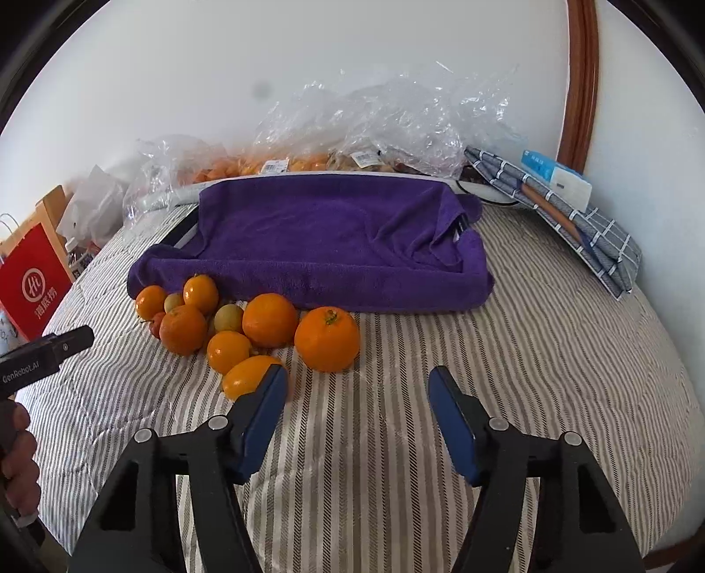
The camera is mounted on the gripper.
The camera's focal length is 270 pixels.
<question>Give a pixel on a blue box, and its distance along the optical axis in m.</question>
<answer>(554, 177), 0.31 m</answer>
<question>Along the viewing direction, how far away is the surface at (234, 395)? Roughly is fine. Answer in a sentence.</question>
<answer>The surface at (234, 395) sits about 0.14 m away.</answer>
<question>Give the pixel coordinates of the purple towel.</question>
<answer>(326, 238)</answer>
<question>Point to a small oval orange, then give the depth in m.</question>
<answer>(248, 376), 0.15 m</answer>
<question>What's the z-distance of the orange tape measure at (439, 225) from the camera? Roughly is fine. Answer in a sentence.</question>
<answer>I can't see the orange tape measure here.</answer>
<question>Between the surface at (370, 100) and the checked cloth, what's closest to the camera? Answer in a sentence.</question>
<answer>The checked cloth is nearer.</answer>
